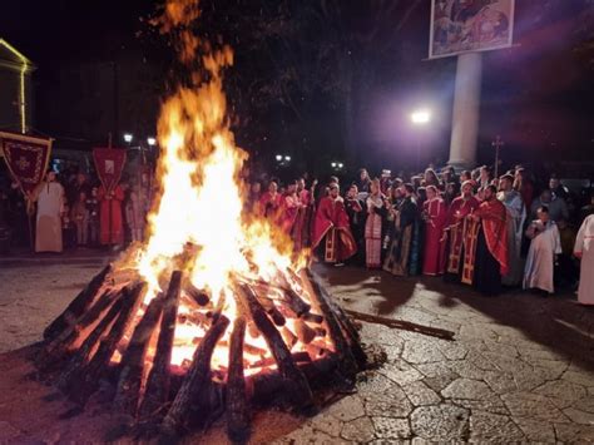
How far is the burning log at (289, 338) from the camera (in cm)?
494.5
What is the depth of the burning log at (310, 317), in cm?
496.9
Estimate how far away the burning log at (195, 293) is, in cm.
480.1
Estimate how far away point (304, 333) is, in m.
5.023
